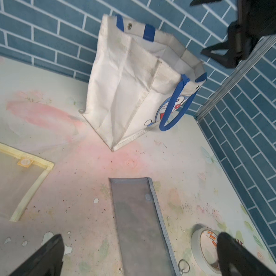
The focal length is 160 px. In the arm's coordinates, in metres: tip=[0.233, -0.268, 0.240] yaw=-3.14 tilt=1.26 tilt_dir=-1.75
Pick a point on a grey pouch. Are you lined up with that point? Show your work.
Grey pouch: at (139, 226)
Going straight down, the gripper lands at: (67, 274)
Error right in the image ≈ 0.125 m
Error up in the image ≈ 0.084 m
Image right, in the arm's axes = (cos(yaw), sin(yaw)) = (cos(-3.14), sin(-3.14)) = (-1.000, -0.002)
Image up, in the arm's axes = (-sin(yaw), cos(yaw)) = (0.002, -1.000)
Move = error right × image right + error up × image up = 0.125 × (-1.000, -0.002) + 0.084 × (0.002, -1.000) = (-0.125, -0.084) m
Goal = tip + move = (0.233, -0.268) + (-0.125, -0.084) = (0.108, -0.352) m
Length of the move = √((-0.125)² + (-0.084)²) = 0.151 m
Lined up (within 0.02 m)? 0.151 ≥ 0.02, so no
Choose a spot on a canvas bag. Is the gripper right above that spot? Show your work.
Canvas bag: at (122, 94)
Going straight down, the gripper lands at: (67, 274)
Error right in the image ≈ 0.006 m
Error up in the image ≈ 0.303 m
Image right, in the arm's axes = (cos(yaw), sin(yaw)) = (cos(-3.14), sin(-3.14)) = (-1.000, -0.002)
Image up, in the arm's axes = (-sin(yaw), cos(yaw)) = (0.002, -1.000)
Move = error right × image right + error up × image up = 0.006 × (-1.000, -0.002) + 0.303 × (0.002, -1.000) = (-0.005, -0.303) m
Goal = tip + move = (0.233, -0.268) + (-0.005, -0.303) = (0.228, -0.571) m
Length of the move = √((-0.005)² + (-0.303)²) = 0.303 m
Lined up (within 0.02 m)? 0.303 ≥ 0.02, so no
